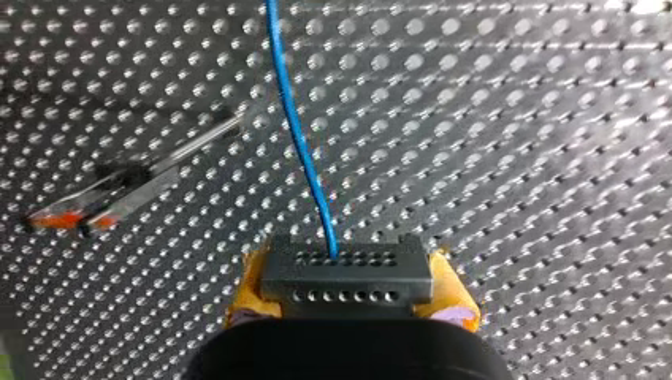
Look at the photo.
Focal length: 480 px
Give me the depth of the dark grey perforated connector seen at (x=346, y=274). -> 11.3 centimetres
Say which is more distant from the camera: the surface at (x=401, y=315) or the orange-tipped clip seen at (x=75, y=217). -> The orange-tipped clip seen at (x=75, y=217)
At what distance from the camera does the surface at (x=108, y=60) appear? -> 32.4 centimetres
quick check: the surface at (x=487, y=54) or the surface at (x=246, y=211) closer to cam? -> The surface at (x=487, y=54)
Work out which of the surface at (x=555, y=360) and the surface at (x=68, y=336) is closer to the camera. -> The surface at (x=555, y=360)
Tell me the distance from the viewpoint to the surface at (x=639, y=192). -> 29.1 centimetres
Please compute the straight-line distance between the dark grey perforated connector seen at (x=346, y=274) and the orange-tipped clip seen at (x=75, y=217). -> 12.2 centimetres
Between the surface at (x=487, y=54) and the surface at (x=555, y=360), how far is it? -> 22.5 centimetres
